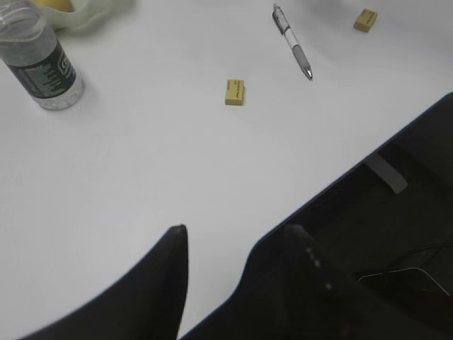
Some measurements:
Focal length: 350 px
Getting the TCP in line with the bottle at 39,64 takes 7.7 inches left and 1.3 inches up.
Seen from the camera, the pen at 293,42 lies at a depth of 18.6 inches.
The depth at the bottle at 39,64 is 14.2 inches.
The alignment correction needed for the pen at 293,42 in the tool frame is 3.4 inches right and 1.9 inches up.
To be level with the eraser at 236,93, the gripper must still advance 12.4 inches.
